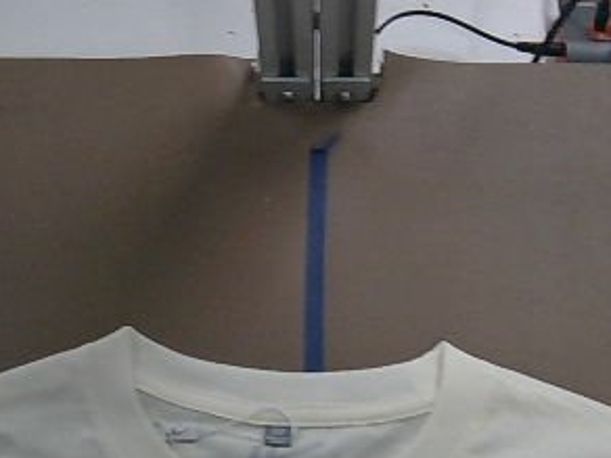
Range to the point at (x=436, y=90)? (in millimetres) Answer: Approx. 560 millimetres.
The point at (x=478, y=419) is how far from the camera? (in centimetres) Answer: Approx. 48 centimetres.
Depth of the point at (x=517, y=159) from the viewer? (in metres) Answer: Approx. 0.54 metres.
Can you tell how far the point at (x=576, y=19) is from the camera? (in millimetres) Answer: Approx. 669 millimetres.
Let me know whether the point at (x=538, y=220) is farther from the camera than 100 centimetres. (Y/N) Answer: N.
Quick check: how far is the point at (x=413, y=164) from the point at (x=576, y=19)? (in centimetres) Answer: Approx. 21 centimetres.
